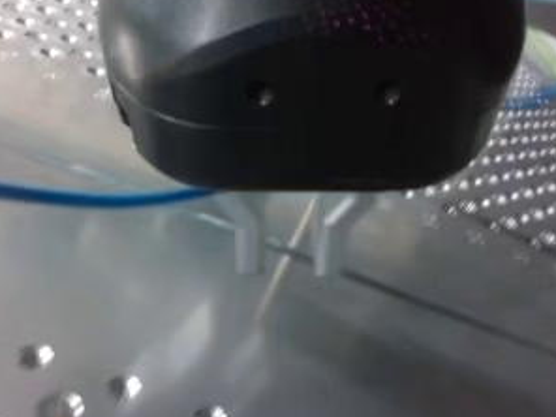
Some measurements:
**the depth at the point at x=46, y=111?**
Maybe 0.197 m.

**Say how much deeper the point at x=534, y=111 sits than the thin plain post at pixel x=286, y=260.**
Around 0.253 m, I think.

**In this picture, how far from the camera is the point at x=292, y=254?**
Depth: 0.183 m.

**Next: the point at x=87, y=297 or the point at x=410, y=327, which is closer to the camera?**
Looks like the point at x=87, y=297.

**distance from camera to the point at x=53, y=286?**
0.136 m from the camera.

**The point at x=352, y=404 from the thin plain post at pixel x=286, y=260, distance?**
Roughly 0.052 m.

**What's the z-distance of the point at x=352, y=404 from the camera?**
About 0.142 m.

**Let me check the distance from the point at x=46, y=111 to the point at x=87, y=297.**
Estimated: 0.088 m.

